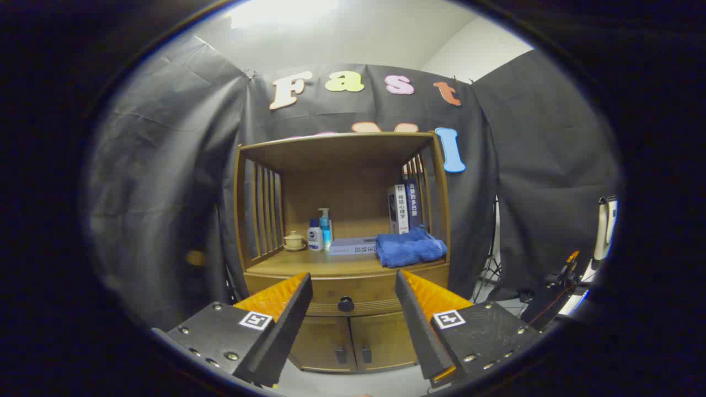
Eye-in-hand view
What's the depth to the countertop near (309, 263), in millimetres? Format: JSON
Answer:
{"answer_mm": 442}
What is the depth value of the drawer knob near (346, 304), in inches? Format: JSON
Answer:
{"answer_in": 13.0}
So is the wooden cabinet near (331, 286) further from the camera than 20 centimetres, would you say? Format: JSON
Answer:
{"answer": true}
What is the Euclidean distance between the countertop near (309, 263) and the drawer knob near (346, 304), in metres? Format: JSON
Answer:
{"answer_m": 0.166}
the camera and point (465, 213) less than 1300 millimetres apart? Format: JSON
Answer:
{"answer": true}
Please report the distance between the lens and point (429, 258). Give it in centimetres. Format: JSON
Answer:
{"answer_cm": 35.6}
